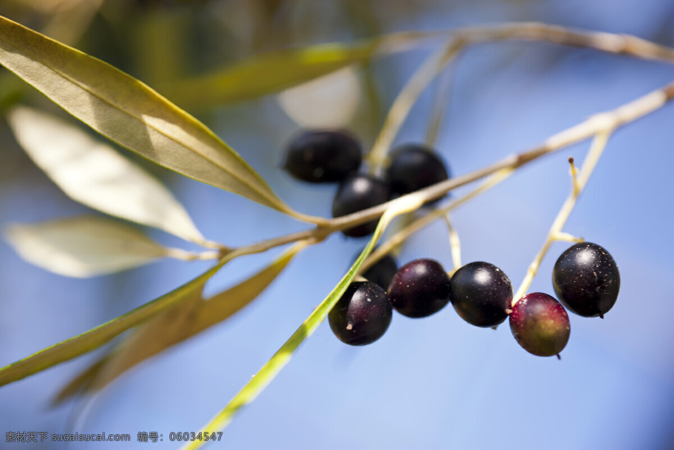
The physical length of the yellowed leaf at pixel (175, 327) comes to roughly 2in.
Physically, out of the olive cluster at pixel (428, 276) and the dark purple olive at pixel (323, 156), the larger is the olive cluster.
